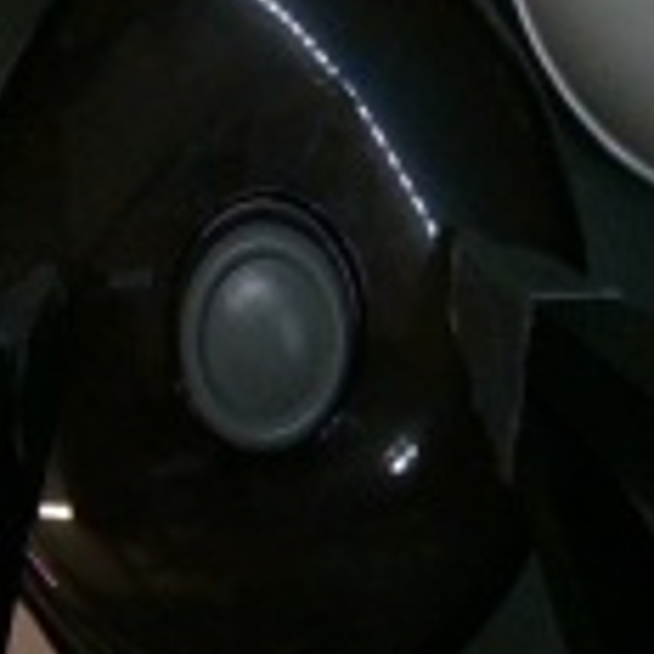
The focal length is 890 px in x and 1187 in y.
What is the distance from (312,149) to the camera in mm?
135

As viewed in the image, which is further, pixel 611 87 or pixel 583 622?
pixel 611 87

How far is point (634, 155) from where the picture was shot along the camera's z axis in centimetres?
19.4

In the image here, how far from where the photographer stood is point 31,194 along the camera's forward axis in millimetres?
137

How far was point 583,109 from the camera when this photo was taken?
19.2cm

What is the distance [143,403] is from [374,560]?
0.134ft

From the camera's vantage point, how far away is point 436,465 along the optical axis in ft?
0.47

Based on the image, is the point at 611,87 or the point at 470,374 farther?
the point at 611,87

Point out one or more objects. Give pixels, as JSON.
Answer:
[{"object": "pot lid", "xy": [262, 324]}]

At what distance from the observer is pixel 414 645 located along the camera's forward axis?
0.15 metres

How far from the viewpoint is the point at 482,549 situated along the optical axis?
14.7cm

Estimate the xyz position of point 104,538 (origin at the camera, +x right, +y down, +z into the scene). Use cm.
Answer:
(-3.6, 2.6, 14.4)

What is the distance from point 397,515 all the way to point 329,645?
1.9cm

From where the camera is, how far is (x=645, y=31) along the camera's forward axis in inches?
6.89

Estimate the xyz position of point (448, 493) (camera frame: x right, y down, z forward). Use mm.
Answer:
(19, 19, 145)

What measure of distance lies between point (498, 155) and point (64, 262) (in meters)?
0.07

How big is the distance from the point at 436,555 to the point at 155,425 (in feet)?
0.15
